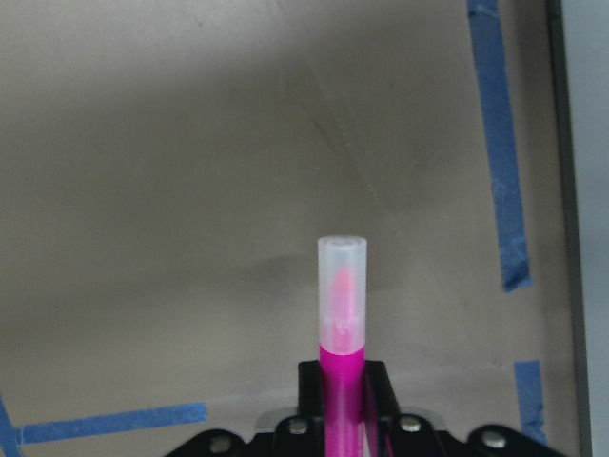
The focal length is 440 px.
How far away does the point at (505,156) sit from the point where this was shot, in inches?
6.4
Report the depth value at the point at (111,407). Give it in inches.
8.0
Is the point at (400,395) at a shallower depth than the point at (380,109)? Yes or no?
No
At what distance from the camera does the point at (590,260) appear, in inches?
6.2
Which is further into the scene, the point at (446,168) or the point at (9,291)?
point at (9,291)
